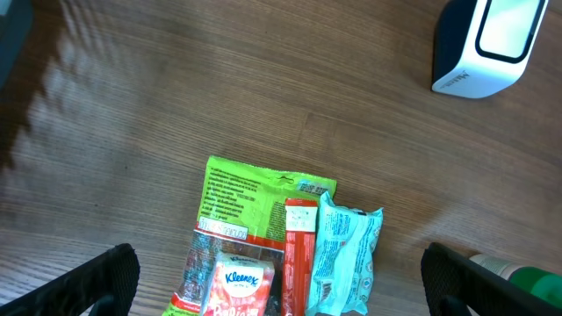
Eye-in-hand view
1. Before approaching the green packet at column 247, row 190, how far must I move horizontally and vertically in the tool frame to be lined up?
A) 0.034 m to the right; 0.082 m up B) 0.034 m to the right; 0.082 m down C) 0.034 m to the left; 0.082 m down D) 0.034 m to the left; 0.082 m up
C
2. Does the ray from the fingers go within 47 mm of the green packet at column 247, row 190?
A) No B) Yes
A
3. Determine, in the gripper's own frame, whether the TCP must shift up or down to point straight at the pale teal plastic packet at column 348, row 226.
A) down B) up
A
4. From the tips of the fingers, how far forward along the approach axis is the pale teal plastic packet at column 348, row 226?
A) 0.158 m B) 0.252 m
A
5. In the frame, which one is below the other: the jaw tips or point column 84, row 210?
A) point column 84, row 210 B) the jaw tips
B
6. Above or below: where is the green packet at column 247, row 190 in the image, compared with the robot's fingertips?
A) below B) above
B
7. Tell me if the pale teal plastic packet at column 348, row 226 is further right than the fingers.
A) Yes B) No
A
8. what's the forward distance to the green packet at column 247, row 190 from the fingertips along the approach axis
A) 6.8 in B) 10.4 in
A
